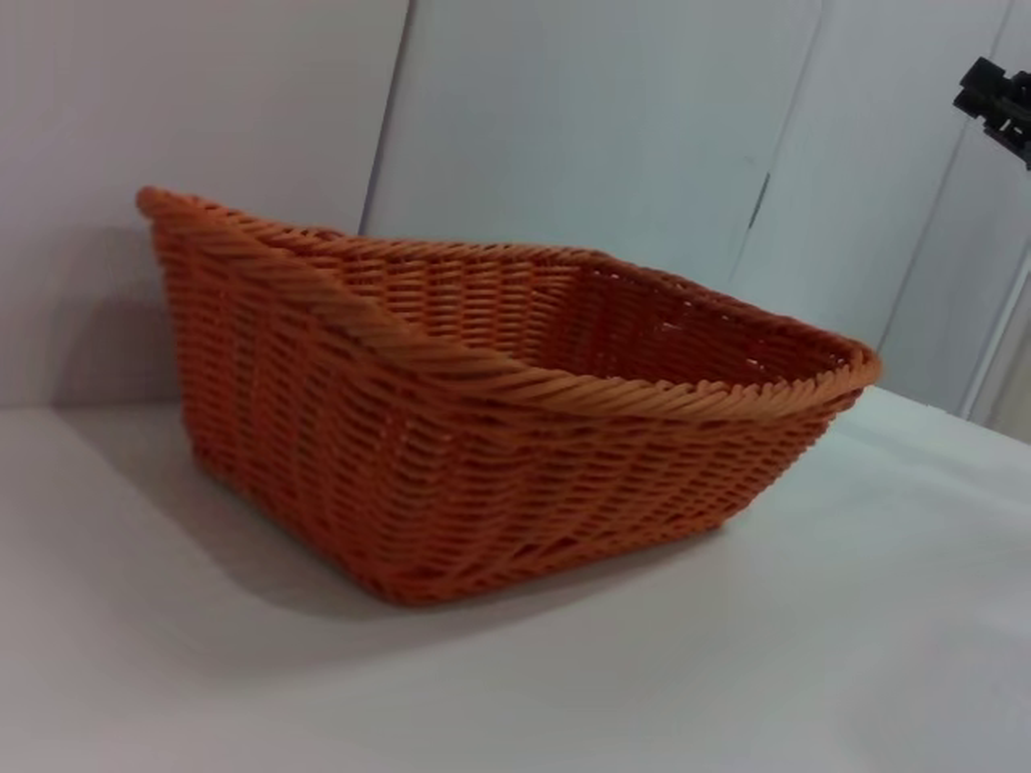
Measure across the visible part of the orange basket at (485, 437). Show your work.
True size ≈ 27.4 cm
Edges: (180, 382), (785, 468)
Apparent size = √((785 - 180)² + (468 - 382)²) = 611 px
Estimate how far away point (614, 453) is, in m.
0.34
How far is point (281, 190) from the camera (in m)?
0.49
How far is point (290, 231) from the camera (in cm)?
45.0
